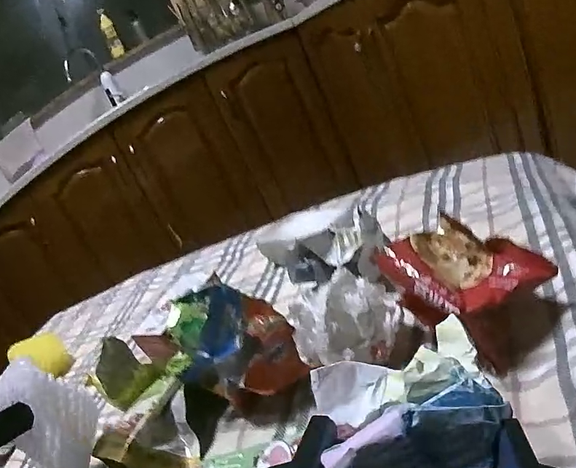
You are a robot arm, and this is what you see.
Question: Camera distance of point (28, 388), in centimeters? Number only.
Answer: 24.6

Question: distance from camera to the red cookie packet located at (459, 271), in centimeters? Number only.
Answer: 21.1

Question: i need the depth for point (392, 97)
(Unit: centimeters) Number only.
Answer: 119.0

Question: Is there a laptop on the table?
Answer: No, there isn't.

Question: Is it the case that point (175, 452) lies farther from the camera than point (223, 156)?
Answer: no

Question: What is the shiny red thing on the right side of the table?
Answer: It is a crumpled red snack wrapper.

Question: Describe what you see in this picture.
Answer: Crumpled wrappers and other bits of packaging are scattered on a striped tablecloth, with brown wooden kitchen cabinets and a counter behind.

